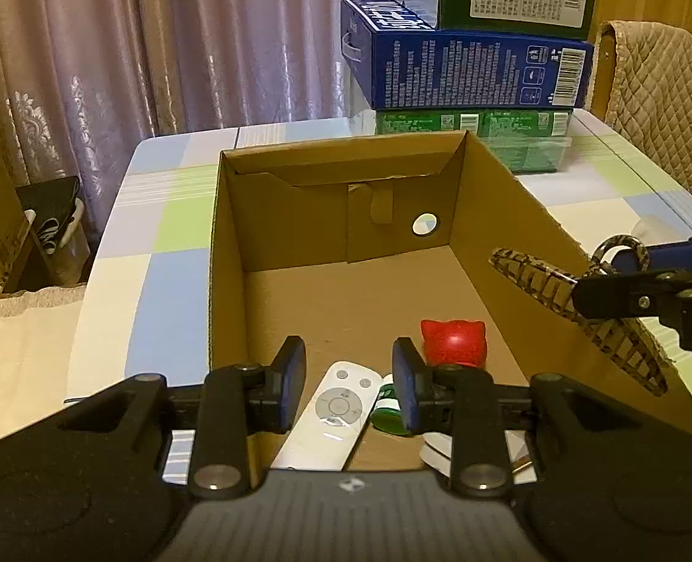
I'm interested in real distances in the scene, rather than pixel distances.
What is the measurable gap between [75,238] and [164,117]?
1.667 ft

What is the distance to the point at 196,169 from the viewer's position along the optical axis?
56.5 cm

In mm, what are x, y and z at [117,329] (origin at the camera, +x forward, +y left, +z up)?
(368, 203, -47)

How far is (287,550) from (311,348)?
31.4cm

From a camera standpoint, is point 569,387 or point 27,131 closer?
point 569,387

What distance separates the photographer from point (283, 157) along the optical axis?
0.35 m

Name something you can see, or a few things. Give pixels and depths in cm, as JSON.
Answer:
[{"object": "open cardboard box", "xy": [337, 289], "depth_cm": 41.0}, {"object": "white remote", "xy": [328, 412], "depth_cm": 30.1}, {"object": "red pig-shaped toy", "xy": [454, 340], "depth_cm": 31.8}, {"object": "quilt-covered chair", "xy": [660, 93], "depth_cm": 67.9}, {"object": "green bottle", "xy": [384, 407], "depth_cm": 29.5}]

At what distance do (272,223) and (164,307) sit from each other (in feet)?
0.41

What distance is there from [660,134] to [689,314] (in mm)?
882

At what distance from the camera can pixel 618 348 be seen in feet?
0.58

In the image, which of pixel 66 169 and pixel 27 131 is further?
pixel 66 169

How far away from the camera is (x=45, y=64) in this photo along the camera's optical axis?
1.13 meters

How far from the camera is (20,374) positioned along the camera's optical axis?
62.0 centimetres

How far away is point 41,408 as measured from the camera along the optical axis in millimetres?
579

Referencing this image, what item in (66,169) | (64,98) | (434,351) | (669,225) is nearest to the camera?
(434,351)

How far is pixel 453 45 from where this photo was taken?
42.5 cm

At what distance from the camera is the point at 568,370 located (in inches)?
10.82

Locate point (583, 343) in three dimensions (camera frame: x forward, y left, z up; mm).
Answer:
(255, -148, -42)
